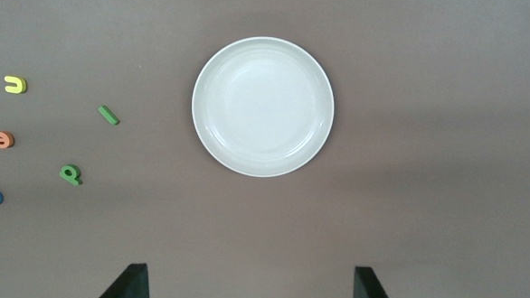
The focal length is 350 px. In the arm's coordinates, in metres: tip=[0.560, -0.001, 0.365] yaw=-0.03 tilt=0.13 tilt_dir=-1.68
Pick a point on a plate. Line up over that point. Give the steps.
Plate: at (263, 95)
Going straight down, the gripper lands at: (269, 127)
Offset right in the image ≈ -0.007 m
Offset up in the image ≈ 0.048 m
Image right, in the arm's axes = (cos(yaw), sin(yaw)) = (cos(-0.03), sin(-0.03)) = (1.000, -0.030)
Image up, in the arm's axes = (-sin(yaw), cos(yaw)) = (0.030, 1.000)
Move = offset right · image right + offset up · image up = -0.007 · (1.000, -0.030) + 0.048 · (0.030, 1.000) = (-0.006, 0.048) m
Goal = tip + move = (0.560, -0.001) + (-0.006, 0.048) = (0.554, 0.047) m
Distance to move = √((-0.006)² + 0.048²) = 0.048 m
Lined up already (within 0.02 m)? 0.048 ≥ 0.02, so no
